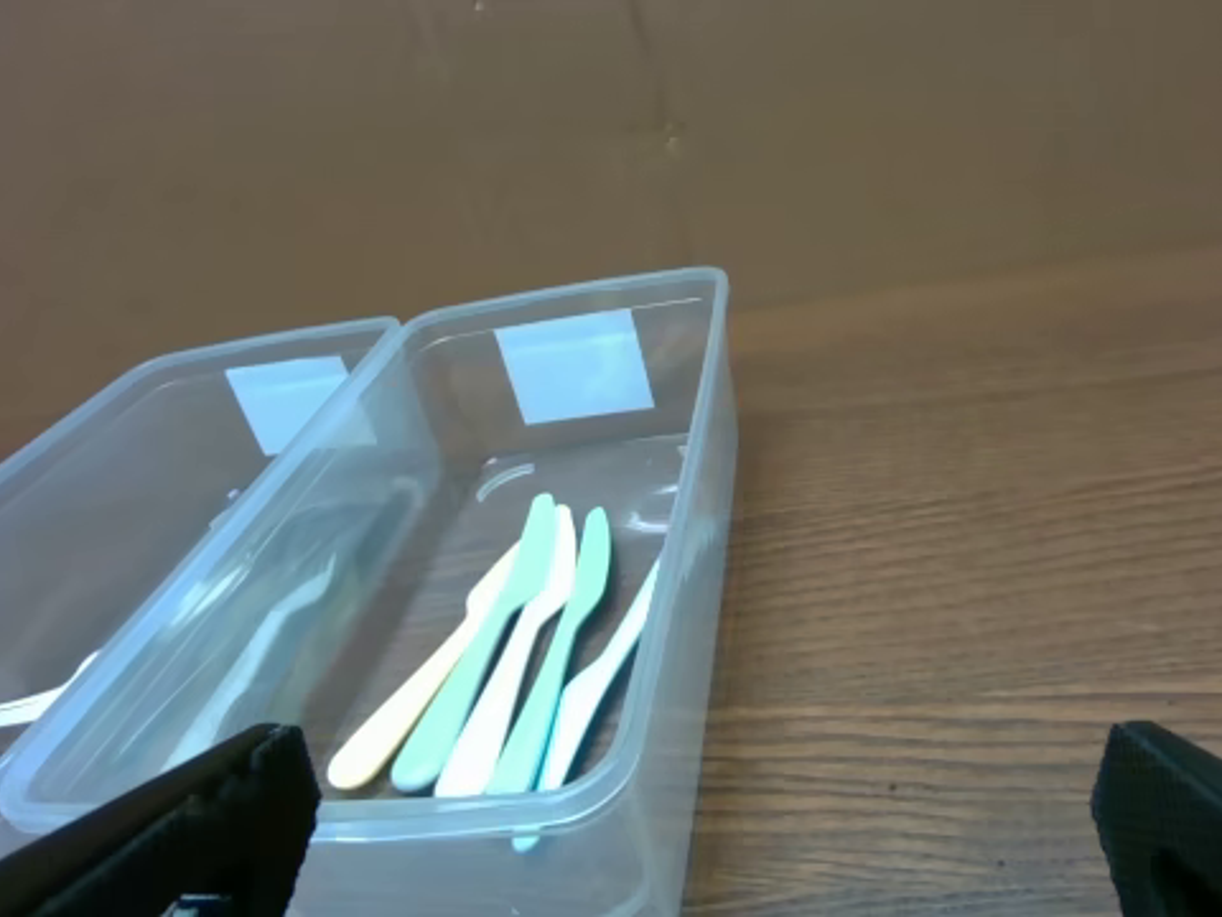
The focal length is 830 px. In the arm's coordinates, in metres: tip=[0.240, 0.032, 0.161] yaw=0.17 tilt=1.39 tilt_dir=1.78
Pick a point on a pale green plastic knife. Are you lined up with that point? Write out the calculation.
Pale green plastic knife: pixel (434, 737)
Spot straight below the gripper: below the picture
Gap right in the picture ≈ -0.146 m
Gap up in the picture ≈ 0.150 m
Picture right, in the arm's axes = (cos(yaw), sin(yaw)) = (cos(0.17), sin(0.17)) = (0.986, 0.169)
Picture up, in the arm's axes = (-sin(yaw), cos(yaw)) = (-0.169, 0.986)
Move = gap right × picture right + gap up × picture up = -0.146 × (0.986, 0.169) + 0.150 × (-0.169, 0.986) = (-0.169, 0.123) m
New position = tip + move = (0.240, 0.032) + (-0.169, 0.123) = (0.071, 0.155) m
Length of the move = √((-0.169)² + 0.123²) = 0.209 m
Lined up (within 0.02 m)? 0.209 ≥ 0.02, so no
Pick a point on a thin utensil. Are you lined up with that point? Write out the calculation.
Thin utensil: pixel (360, 760)
Spot straight below the gripper: below the picture
Gap right in the picture ≈ -0.176 m
Gap up in the picture ≈ 0.144 m
Picture right, in the arm's axes = (cos(yaw), sin(yaw)) = (cos(0.17), sin(0.17)) = (0.986, 0.169)
Picture up, in the arm's axes = (-sin(yaw), cos(yaw)) = (-0.169, 0.986)
Move = gap right × picture right + gap up × picture up = -0.176 × (0.986, 0.169) + 0.144 × (-0.169, 0.986) = (-0.198, 0.112) m
New position = tip + move = (0.240, 0.032) + (-0.198, 0.112) = (0.042, 0.144) m
Length of the move = √((-0.198)² + 0.112²) = 0.227 m
Lined up (within 0.02 m)? 0.227 ≥ 0.02, so no
